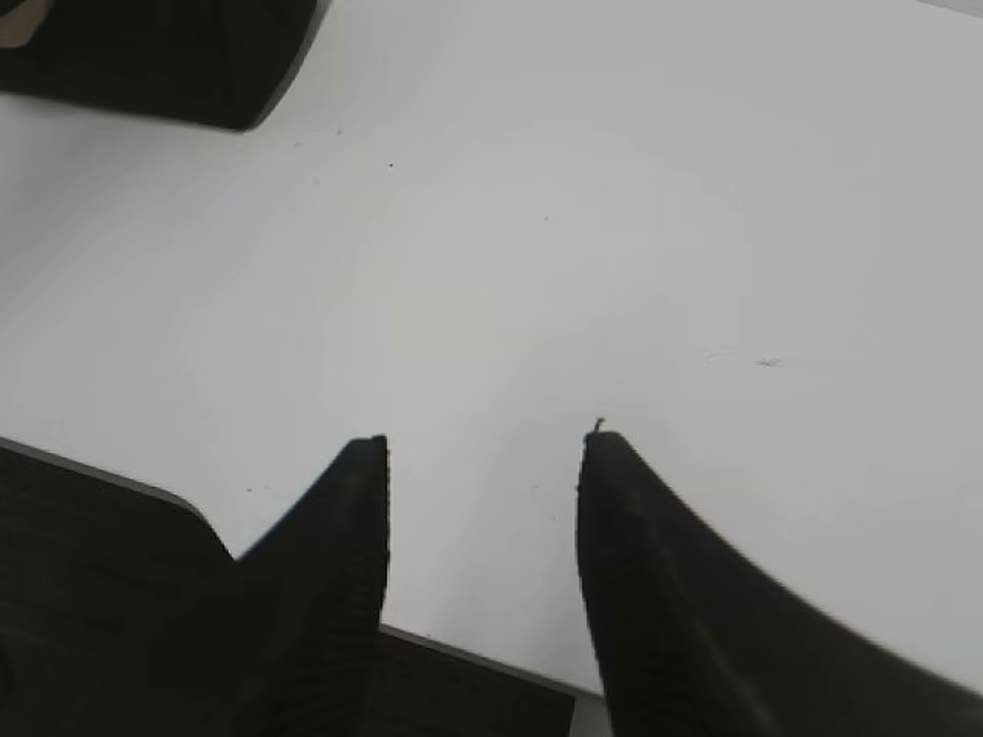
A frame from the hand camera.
Using the gripper's own axes, the move from the fingertips to the bag located at column 169, row 62 is 16.7cm left, 4.0cm up and 34.5cm forward.
